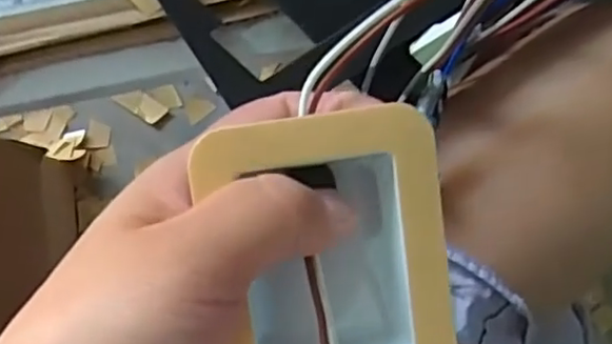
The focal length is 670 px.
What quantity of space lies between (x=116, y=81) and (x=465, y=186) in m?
0.169

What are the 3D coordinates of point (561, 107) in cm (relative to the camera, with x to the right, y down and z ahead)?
(10.9, -2.7, 31.8)

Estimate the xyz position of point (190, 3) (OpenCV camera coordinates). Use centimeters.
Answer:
(-5.2, -7.4, 30.0)

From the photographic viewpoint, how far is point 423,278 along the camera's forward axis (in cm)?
18.4

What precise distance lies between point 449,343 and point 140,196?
0.304 feet

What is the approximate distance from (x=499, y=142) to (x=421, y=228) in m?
0.148

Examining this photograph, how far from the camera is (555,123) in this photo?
1.040 feet

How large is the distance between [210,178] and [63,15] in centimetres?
16.8

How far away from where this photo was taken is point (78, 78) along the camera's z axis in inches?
12.41

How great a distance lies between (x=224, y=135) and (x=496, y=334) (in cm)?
19.0

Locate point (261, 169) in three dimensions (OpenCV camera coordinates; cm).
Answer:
(-1.2, 0.0, 18.2)

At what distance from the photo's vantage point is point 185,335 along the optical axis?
15.0 cm

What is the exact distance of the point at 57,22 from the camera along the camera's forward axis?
30.1 cm

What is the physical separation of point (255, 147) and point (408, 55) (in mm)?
147

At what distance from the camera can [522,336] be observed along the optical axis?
1.049 ft

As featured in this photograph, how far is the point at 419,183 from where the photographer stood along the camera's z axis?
0.185 metres

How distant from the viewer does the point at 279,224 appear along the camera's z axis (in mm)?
167

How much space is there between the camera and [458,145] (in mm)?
326
